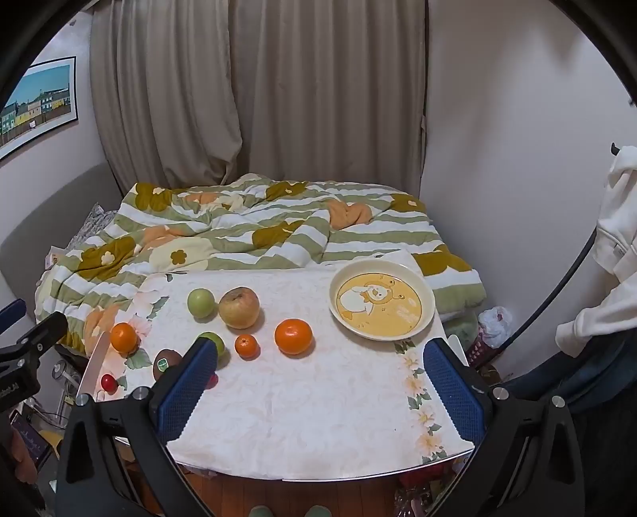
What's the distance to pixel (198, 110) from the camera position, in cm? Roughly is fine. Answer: about 104 centimeters
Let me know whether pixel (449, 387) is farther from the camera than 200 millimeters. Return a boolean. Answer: false
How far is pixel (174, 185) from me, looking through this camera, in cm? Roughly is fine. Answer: about 134 centimeters
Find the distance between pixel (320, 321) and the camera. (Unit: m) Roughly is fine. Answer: about 0.42 meters
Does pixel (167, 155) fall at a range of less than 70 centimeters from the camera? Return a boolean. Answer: false
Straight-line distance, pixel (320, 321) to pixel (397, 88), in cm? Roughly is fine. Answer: about 142 centimeters
